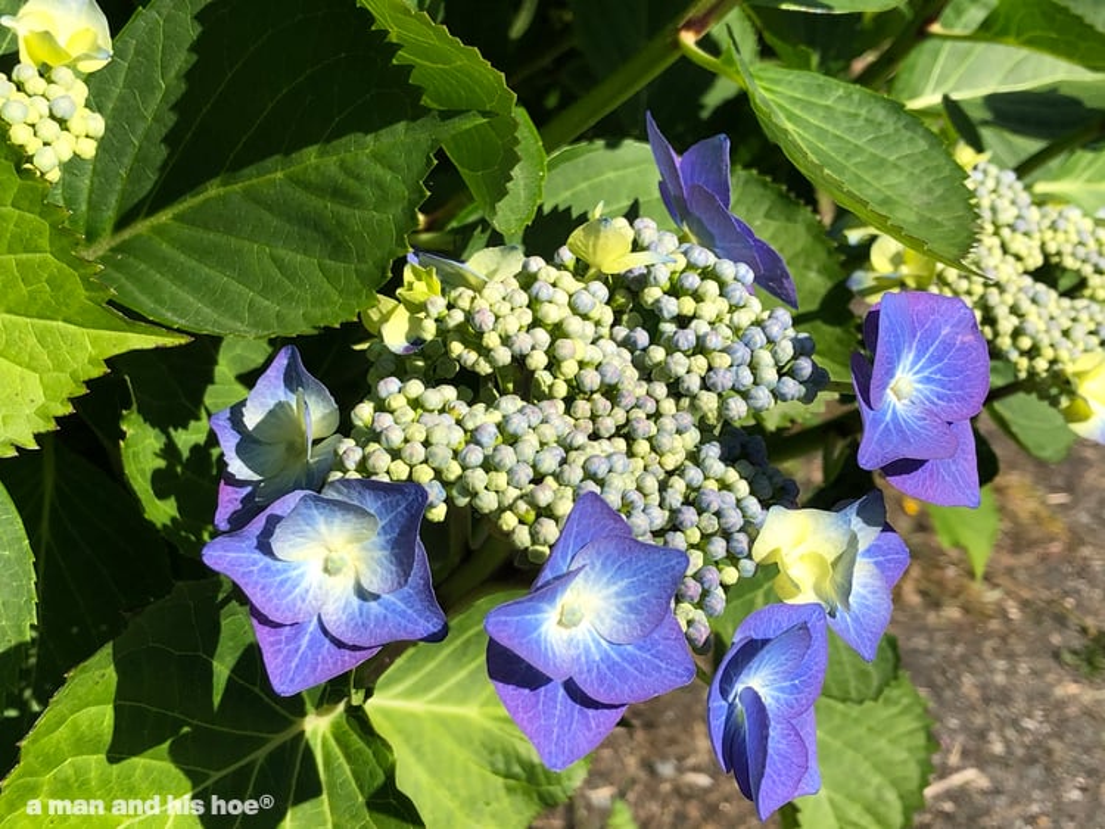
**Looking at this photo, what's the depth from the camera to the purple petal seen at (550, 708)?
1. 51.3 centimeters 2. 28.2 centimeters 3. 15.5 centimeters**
2. 28.2 centimeters

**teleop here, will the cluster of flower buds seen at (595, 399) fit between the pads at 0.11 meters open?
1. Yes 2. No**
1. Yes

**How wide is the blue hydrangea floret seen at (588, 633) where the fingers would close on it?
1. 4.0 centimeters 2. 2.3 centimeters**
1. 4.0 centimeters

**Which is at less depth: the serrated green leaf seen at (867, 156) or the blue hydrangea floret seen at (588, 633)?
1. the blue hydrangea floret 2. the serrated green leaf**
1. the blue hydrangea floret

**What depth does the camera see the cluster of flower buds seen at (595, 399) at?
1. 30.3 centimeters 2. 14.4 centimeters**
1. 30.3 centimeters

